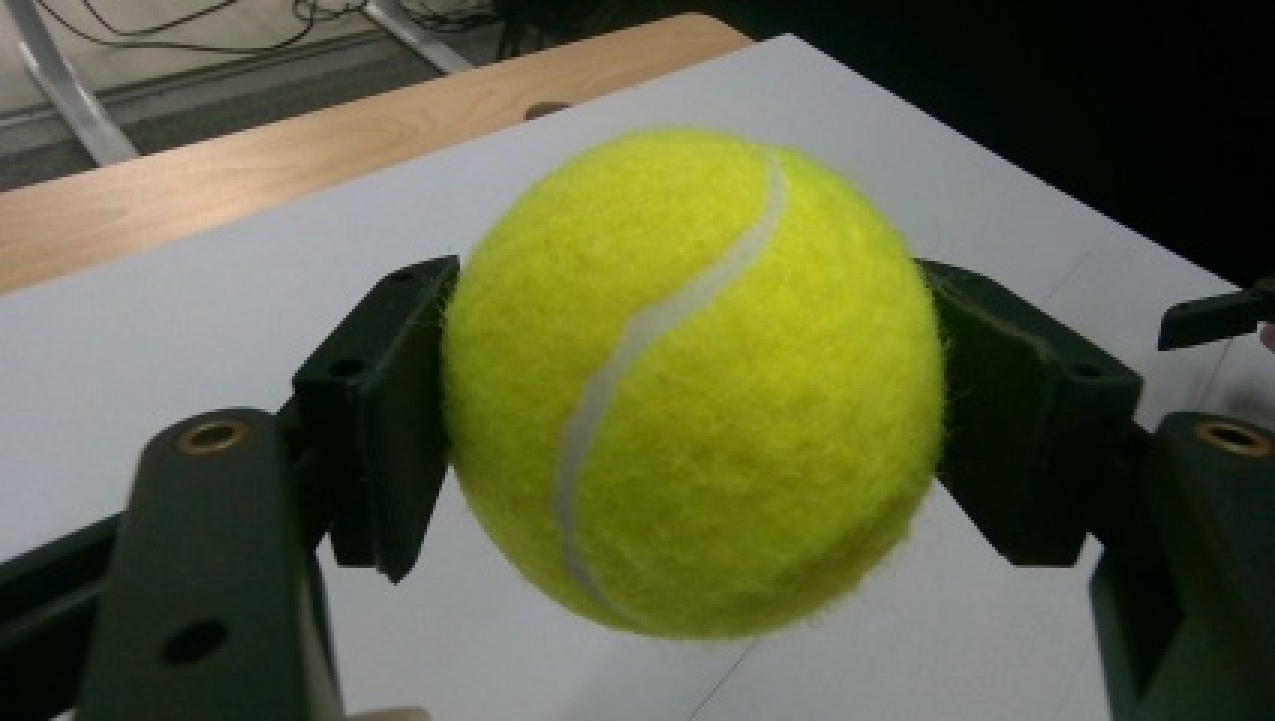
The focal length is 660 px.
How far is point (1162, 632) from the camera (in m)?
0.07
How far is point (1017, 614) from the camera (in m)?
0.26
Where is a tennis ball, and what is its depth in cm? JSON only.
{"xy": [693, 355], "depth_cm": 7.1}
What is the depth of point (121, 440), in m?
0.24
